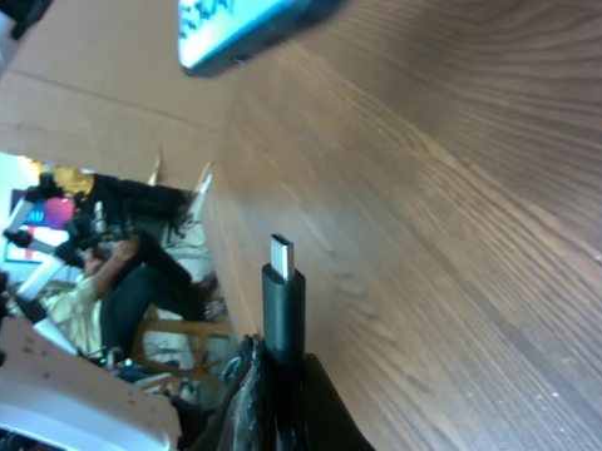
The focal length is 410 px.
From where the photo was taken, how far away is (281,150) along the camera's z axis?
0.615m

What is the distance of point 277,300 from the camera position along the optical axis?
85 millimetres

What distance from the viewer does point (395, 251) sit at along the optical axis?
0.384m

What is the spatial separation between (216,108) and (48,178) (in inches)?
76.81

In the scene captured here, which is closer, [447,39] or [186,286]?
[447,39]

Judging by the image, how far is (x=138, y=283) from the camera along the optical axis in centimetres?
191.9

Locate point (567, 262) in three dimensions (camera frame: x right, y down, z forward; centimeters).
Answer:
(16.7, 2.3, 25.5)

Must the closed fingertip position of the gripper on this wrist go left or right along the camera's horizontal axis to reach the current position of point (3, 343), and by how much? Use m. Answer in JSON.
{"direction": "left", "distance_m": 0.205}

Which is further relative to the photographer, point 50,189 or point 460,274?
point 50,189

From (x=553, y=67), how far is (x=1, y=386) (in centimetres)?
43.1

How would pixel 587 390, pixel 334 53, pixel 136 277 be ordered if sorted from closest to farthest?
1. pixel 587 390
2. pixel 334 53
3. pixel 136 277

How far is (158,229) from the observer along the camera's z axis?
3351 millimetres

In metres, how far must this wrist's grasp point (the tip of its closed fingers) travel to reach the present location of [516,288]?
0.239

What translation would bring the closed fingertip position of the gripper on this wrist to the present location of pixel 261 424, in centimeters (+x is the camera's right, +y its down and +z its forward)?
(-0.5, -0.4, -3.2)

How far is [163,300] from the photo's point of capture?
204.6 centimetres

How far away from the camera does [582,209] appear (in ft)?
0.826

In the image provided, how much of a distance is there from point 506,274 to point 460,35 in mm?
209

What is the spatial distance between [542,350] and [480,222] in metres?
0.098

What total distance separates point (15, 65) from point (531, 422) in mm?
815

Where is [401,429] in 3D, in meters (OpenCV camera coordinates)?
(0.086, 0.174, 0.348)

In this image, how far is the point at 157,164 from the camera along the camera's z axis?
2.705 ft

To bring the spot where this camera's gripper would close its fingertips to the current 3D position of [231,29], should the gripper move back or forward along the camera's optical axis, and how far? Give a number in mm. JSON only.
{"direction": "back", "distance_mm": 19}

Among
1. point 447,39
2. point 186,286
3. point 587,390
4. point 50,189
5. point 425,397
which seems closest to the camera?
point 587,390

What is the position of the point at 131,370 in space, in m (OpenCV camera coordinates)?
(-0.788, 0.672, 1.870)

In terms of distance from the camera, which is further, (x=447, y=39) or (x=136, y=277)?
(x=136, y=277)

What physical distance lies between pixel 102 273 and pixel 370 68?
1.853 metres

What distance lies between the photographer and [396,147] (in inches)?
15.81
